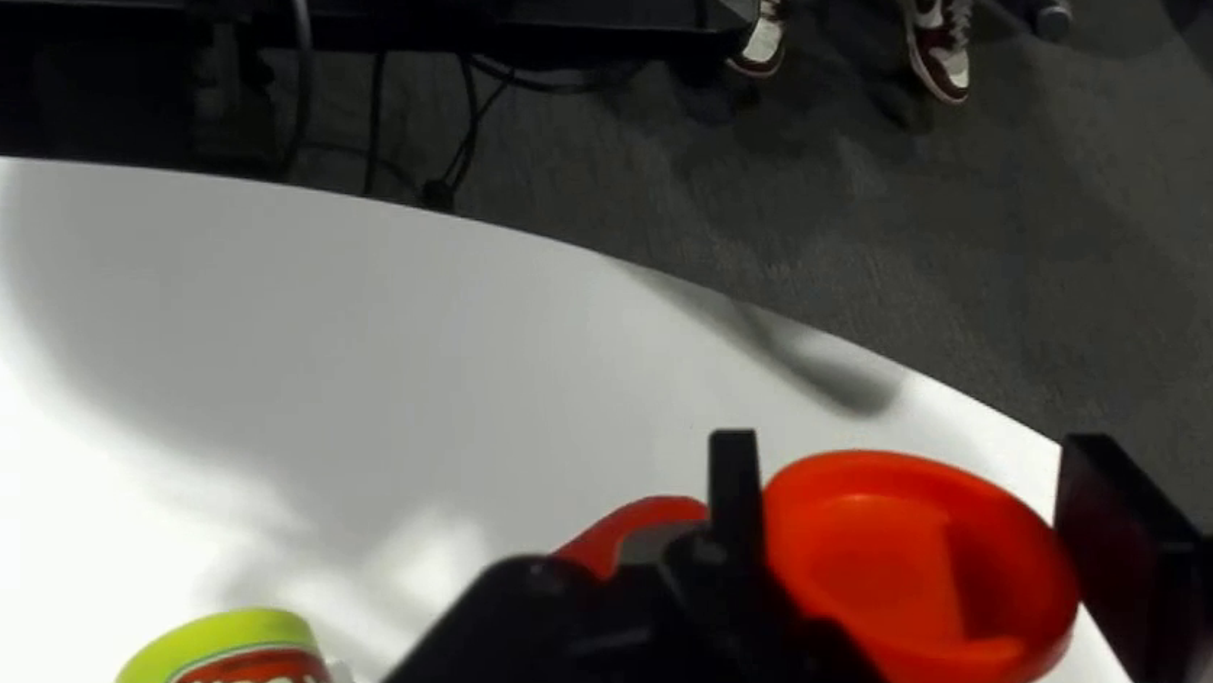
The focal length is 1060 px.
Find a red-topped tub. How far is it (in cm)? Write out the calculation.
Location: (912, 570)
Endpoints: (807, 458), (1042, 675)
Span in the image = √((1042 − 807)² + (675 − 458)²) = 320 px
Real span ≈ 4.9 cm
Depth = focal length × real span / span in the image = 1060 × 4.9 / 320 = 16.2 cm
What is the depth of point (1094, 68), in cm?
197.1
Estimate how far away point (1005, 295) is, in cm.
152.4
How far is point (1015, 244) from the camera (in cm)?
160.3
